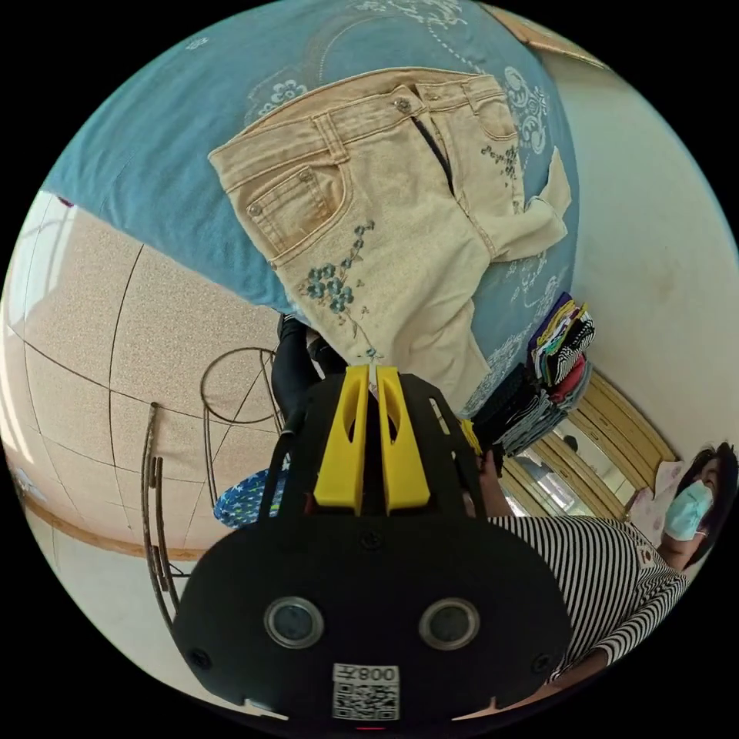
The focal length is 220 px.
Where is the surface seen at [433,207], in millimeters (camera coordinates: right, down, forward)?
(96, -260, 269)

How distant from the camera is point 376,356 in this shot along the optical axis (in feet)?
1.320

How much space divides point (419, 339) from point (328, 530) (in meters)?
0.462

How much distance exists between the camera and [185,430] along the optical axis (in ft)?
3.384

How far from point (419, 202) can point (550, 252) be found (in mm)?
748

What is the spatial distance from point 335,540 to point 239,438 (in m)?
1.625

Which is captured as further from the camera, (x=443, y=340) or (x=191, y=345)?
(x=191, y=345)

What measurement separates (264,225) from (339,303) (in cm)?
14.6

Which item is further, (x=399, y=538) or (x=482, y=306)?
(x=482, y=306)

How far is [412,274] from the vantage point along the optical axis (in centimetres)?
33.9

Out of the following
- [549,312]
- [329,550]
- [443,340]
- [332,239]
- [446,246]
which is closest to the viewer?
[329,550]

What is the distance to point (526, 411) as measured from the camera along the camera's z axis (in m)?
1.031

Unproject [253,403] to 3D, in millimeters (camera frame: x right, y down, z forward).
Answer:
(-730, 180, 1214)

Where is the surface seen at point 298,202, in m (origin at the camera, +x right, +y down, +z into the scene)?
(-0.081, -0.191, 0.186)

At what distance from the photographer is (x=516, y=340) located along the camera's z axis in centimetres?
89.2

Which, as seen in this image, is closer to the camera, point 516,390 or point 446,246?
point 446,246

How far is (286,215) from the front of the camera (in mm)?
190

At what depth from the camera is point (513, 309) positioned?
0.673 m

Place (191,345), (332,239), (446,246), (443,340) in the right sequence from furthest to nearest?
1. (191,345)
2. (443,340)
3. (446,246)
4. (332,239)

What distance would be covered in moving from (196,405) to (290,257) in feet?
4.025

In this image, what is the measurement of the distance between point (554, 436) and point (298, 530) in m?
2.415

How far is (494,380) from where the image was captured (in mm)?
1023

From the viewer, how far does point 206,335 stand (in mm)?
826
